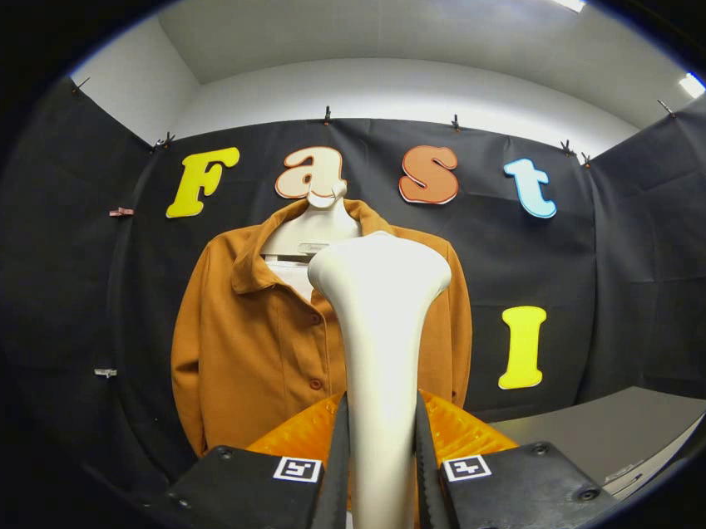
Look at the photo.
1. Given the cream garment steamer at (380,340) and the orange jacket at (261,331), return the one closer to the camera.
cream garment steamer
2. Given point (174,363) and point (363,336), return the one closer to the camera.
point (363,336)
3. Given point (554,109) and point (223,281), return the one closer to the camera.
point (223,281)
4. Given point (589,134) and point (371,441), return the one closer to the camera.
point (371,441)
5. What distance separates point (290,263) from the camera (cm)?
37.5
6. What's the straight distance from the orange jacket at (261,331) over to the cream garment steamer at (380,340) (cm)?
27.3
